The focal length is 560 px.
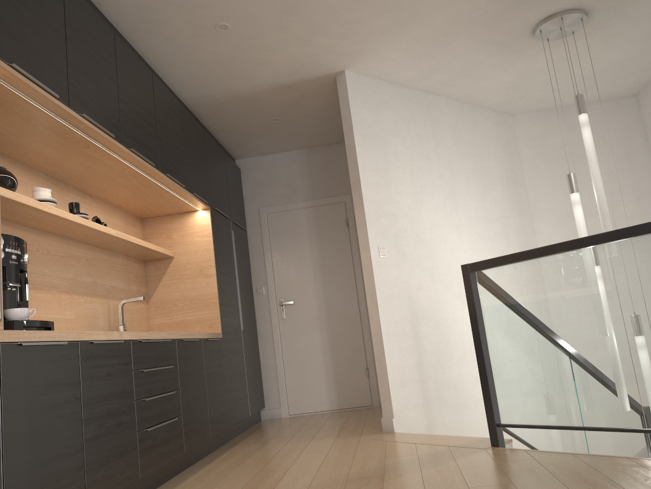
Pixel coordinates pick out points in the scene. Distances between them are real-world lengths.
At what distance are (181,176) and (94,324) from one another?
119cm

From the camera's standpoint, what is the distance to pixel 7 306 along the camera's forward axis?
2250 millimetres

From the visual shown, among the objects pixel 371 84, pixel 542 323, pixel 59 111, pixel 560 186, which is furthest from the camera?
pixel 560 186

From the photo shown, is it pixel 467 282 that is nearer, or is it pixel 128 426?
pixel 128 426

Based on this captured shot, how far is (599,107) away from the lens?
18.6ft

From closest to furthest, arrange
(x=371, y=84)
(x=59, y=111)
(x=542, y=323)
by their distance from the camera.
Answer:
(x=59, y=111) → (x=542, y=323) → (x=371, y=84)

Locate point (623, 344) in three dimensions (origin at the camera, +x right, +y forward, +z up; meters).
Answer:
(1.35, 2.55, -0.45)

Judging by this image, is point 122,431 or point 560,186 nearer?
point 122,431

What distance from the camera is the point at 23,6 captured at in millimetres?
2403

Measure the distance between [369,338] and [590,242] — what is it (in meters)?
3.17

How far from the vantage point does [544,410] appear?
2.85 m

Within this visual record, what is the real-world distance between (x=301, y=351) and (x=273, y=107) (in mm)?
2380

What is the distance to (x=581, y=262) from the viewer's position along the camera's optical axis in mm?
2708

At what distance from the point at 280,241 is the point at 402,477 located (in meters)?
3.48

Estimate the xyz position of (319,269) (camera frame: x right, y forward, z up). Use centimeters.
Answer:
(-6, 575, -25)

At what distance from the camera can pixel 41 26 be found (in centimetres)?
252

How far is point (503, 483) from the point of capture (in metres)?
2.34

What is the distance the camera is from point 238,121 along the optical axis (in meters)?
5.06

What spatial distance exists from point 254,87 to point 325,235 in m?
1.86

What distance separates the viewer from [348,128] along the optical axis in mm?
4312

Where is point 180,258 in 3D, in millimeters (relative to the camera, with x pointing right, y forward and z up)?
(-1194, 4653, -118)

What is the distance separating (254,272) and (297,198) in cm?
89

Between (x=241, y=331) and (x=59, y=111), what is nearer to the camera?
(x=59, y=111)
